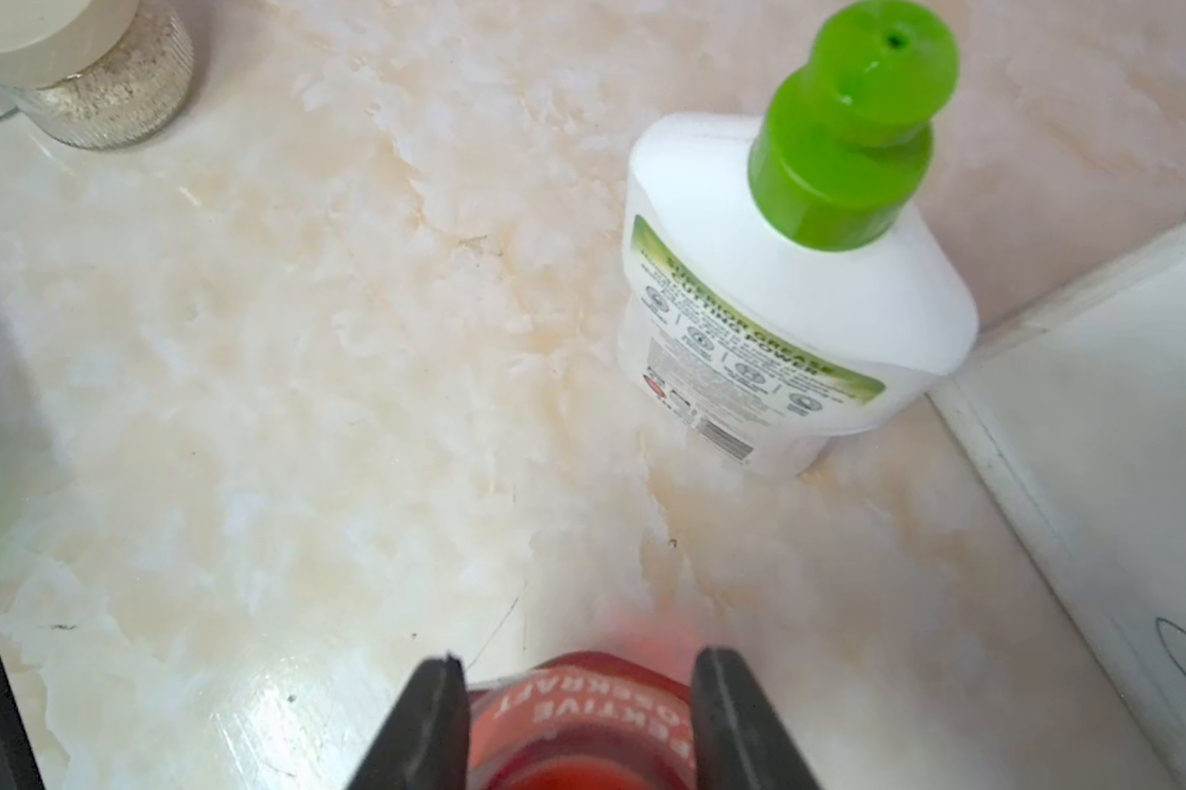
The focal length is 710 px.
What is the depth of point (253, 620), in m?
0.27
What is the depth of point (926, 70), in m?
0.11
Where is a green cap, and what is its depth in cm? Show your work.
Position in the image: (844, 141)
Edges: (779, 90), (930, 154)
Span in the image = sqrt((930 - 779)^2 + (154 - 90)^2) = 164 px
True span: about 3.0 cm
Depth = focal length * true span / span in the image = 710 * 3.0 / 164 = 13.0 cm
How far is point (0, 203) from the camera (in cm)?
34.1
